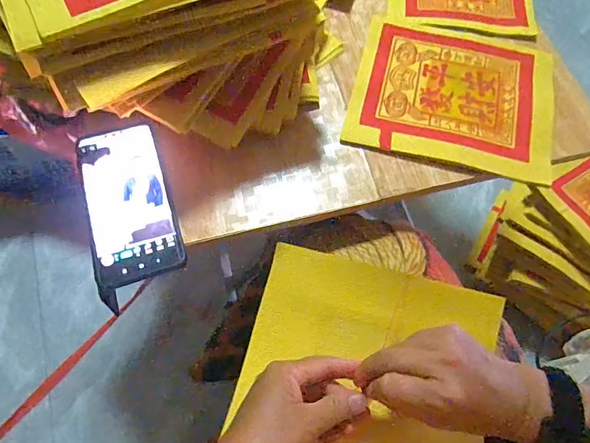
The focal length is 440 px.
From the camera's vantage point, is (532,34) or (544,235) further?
(544,235)

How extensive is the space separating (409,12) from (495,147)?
0.665ft

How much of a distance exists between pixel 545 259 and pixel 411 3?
0.49 m

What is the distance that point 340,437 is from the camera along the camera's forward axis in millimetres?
368

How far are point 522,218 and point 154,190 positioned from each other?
24.80 inches

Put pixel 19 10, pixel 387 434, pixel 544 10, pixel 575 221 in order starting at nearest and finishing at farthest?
pixel 19 10 → pixel 387 434 → pixel 575 221 → pixel 544 10

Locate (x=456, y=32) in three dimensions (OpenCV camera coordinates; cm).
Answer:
(19.4, -22.6, 51.2)

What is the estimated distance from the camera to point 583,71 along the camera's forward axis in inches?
47.85

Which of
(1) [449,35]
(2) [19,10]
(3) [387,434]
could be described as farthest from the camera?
(1) [449,35]

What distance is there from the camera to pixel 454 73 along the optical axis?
48.5 cm

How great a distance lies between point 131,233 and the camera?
1.323ft

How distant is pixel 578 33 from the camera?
1208 millimetres

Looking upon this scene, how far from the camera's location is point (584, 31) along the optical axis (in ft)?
3.96

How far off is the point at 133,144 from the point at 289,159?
15.3 centimetres

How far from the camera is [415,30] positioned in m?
0.51

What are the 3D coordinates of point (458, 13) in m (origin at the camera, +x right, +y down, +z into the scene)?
(0.203, -0.257, 0.528)

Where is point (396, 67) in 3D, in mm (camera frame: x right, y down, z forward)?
(113, -172, 481)

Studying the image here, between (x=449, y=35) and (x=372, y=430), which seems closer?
(x=372, y=430)

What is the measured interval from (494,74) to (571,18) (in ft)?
3.45

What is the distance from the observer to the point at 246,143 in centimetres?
43.9

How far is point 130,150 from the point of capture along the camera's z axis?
43.3cm

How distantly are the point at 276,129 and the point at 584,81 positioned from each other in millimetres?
1201
